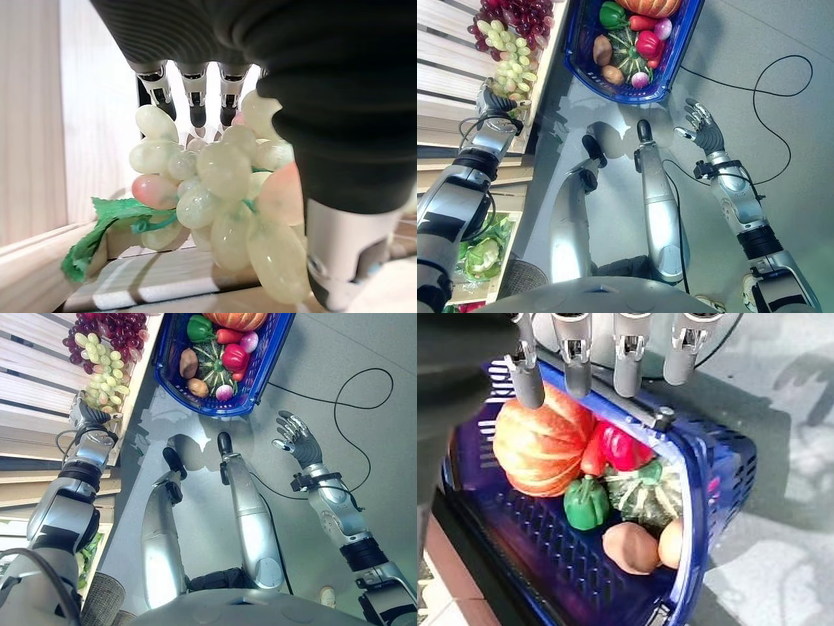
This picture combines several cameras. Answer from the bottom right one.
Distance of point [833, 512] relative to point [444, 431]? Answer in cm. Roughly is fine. Just about 61cm.
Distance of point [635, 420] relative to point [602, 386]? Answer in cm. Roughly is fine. Just about 5cm.
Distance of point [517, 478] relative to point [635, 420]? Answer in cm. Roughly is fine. Just about 30cm.
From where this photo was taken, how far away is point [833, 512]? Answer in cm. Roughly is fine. Estimated at 56cm.
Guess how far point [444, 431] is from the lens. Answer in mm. About 56mm from the camera.
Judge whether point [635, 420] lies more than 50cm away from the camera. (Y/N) N.
